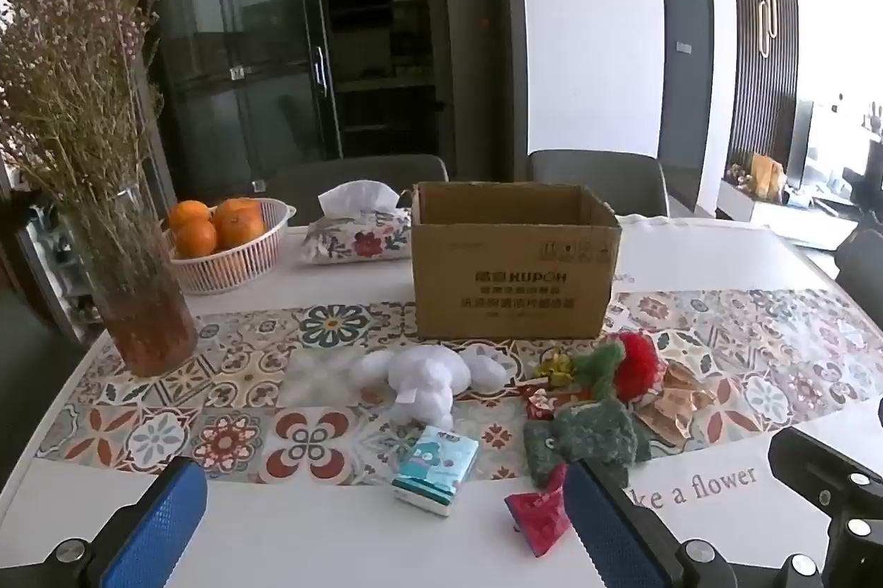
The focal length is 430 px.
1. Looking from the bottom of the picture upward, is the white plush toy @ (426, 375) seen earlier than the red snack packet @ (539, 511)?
No
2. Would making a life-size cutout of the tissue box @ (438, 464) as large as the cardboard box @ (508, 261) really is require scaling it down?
No
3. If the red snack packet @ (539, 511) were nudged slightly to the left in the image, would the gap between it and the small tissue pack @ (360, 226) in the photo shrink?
Yes
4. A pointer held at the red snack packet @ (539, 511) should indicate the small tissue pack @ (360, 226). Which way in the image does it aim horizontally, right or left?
Left
